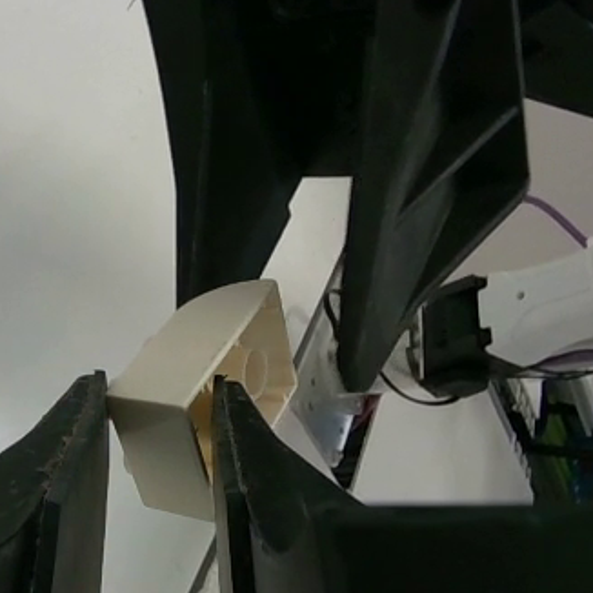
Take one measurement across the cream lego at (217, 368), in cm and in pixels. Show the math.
Physical size ≈ 5.5 cm
Edge pixels: (137, 489), (274, 283)
Apparent size = √((274 - 137)² + (489 - 283)²) = 247 px
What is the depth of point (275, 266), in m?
0.625
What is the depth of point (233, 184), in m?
0.182
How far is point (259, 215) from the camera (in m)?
0.193
